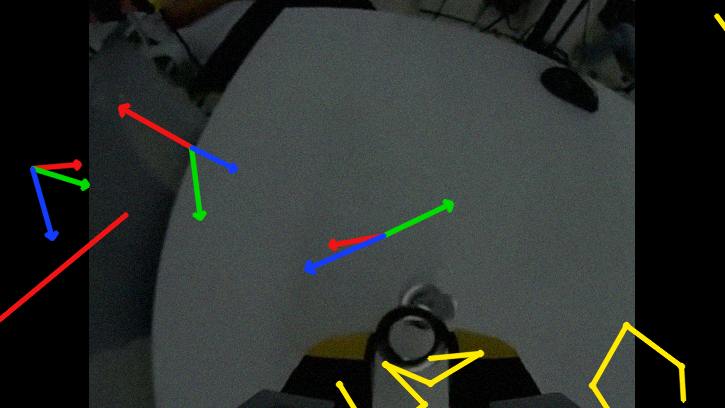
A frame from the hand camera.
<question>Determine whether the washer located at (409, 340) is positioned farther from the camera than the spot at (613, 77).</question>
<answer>No.</answer>
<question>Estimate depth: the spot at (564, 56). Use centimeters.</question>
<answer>Approx. 115.5 cm.</answer>
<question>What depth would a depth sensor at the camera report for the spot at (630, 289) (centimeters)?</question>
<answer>Approx. 20.1 cm.</answer>
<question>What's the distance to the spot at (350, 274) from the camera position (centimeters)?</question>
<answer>Approx. 21.7 cm.</answer>
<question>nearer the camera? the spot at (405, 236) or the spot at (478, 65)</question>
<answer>The spot at (405, 236).</answer>
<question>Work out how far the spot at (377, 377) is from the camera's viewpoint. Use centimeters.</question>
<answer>Approx. 18.6 cm.</answer>
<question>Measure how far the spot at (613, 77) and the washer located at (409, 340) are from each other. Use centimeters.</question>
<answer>Approx. 223.9 cm.</answer>
